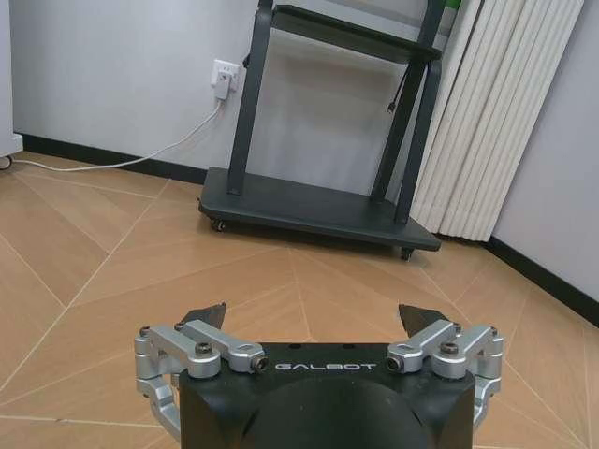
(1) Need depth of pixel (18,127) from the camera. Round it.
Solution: About 124 cm from the camera.
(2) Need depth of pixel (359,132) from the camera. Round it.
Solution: About 137 cm from the camera.
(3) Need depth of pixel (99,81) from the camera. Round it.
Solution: About 122 cm from the camera.
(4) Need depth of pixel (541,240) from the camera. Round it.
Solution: About 122 cm from the camera.
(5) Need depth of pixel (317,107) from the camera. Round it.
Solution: About 132 cm from the camera.
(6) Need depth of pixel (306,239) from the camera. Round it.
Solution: About 110 cm from the camera.
